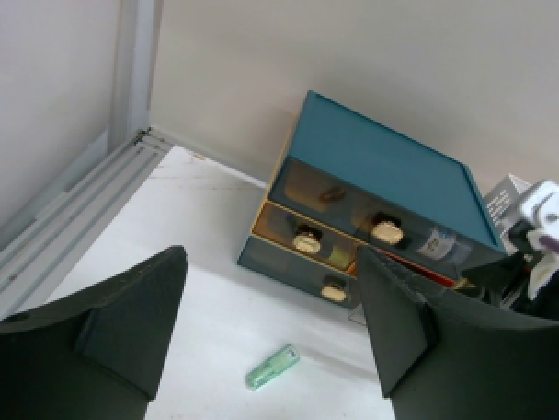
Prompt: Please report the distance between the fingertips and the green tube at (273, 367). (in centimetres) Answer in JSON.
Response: {"value_cm": 36.3}

